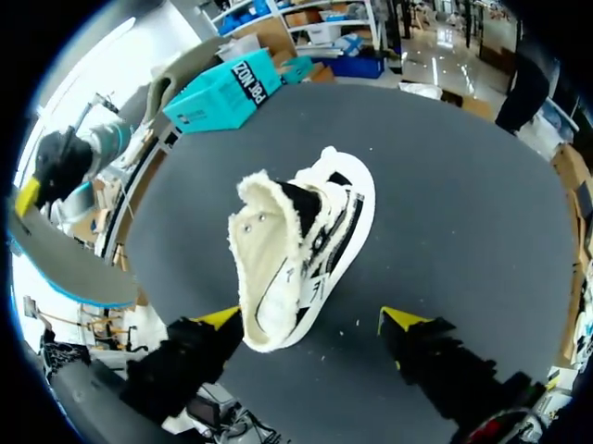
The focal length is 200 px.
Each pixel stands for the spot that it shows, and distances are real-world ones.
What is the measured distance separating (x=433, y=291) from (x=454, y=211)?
114mm

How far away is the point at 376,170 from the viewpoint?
265 mm

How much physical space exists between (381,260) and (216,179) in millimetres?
355

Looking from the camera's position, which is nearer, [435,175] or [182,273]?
[435,175]

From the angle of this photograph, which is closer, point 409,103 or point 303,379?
point 303,379

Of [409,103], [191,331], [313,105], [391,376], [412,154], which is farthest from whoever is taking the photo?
[313,105]

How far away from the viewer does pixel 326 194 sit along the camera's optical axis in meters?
0.18

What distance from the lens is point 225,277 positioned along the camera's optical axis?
281 millimetres

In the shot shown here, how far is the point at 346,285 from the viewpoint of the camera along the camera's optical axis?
0.740 ft

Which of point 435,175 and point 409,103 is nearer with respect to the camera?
point 435,175

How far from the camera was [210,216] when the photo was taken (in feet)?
1.10

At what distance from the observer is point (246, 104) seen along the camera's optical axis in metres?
0.40

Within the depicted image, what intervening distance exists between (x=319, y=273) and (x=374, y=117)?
312 mm

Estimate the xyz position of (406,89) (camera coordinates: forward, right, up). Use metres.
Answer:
(0.833, 0.601, 0.913)

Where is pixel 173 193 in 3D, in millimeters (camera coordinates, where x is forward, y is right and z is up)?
(420, -363, 114)

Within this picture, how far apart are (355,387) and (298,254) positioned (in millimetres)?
184

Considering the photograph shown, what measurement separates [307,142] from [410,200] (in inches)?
8.15

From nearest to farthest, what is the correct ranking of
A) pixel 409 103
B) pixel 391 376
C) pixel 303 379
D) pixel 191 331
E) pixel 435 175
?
pixel 191 331 < pixel 391 376 < pixel 303 379 < pixel 435 175 < pixel 409 103

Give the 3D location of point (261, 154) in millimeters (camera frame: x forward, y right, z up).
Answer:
(351, -93, 160)

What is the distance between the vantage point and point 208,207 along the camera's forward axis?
0.35 m

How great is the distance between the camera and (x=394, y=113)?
29.8 cm

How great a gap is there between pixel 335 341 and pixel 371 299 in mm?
66

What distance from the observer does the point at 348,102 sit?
343 mm
